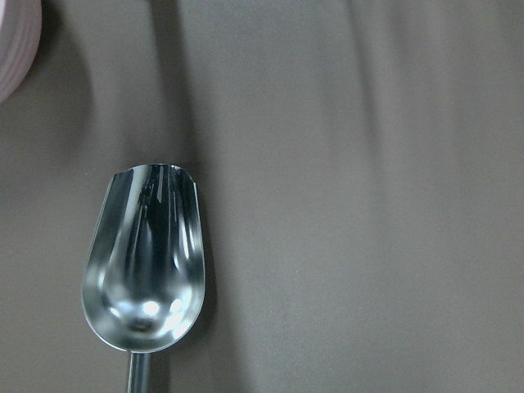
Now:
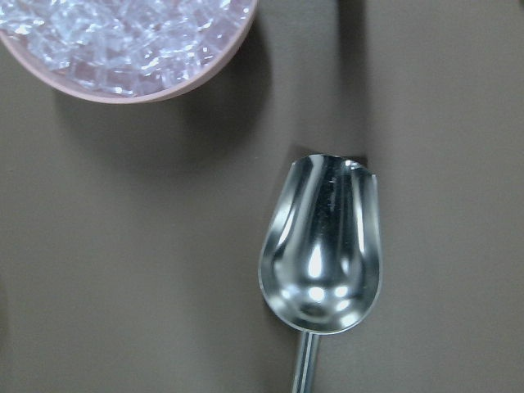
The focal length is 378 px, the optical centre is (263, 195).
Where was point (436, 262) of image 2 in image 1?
[279, 262]
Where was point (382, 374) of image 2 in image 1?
[239, 380]
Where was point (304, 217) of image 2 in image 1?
[127, 231]
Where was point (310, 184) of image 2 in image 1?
[133, 197]
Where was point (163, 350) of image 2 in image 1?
[17, 378]
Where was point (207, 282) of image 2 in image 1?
[52, 304]
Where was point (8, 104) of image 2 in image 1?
out of view
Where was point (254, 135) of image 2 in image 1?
[80, 149]
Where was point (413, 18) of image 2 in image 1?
[227, 13]
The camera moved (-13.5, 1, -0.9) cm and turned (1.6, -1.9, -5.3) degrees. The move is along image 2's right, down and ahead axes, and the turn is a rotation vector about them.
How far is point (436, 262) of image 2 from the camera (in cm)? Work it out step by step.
In image 1: (279, 262)
Lens distortion: small
Without the rotation = (279, 262) rotated by (-1.6, 1.9, 5.3) degrees = (285, 275)
Parallax in x = 285 − 436 = -151 px
Pixels from centre = 285 − 263 = 22 px
Depth = (focal length × move right − pixels from centre × move ahead) ÷ parallax = (378 × (-13.5) − 22 × (-0.9)) ÷ (-151) = (-5103 − (-19.8)) ÷ (-151) = -5083.2 ÷ (-151) = 33.7 cm
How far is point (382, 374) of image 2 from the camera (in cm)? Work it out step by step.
In image 1: (239, 380)
Lens distortion: small
Without the rotation = (239, 380) rotated by (-1.6, 1.9, 5.3) degrees = (234, 390)
Parallax in x = 234 − 382 = -148 px
Pixels from centre = 234 − 263 = -29 px
Depth = (focal length × move right − pixels from centre × move ahead) ÷ parallax = (378 × (-13.5) − (-29) × (-0.9)) ÷ (-148) = (-5103 − 26.1) ÷ (-148) = -5129.1 ÷ (-148) = 34.7 cm
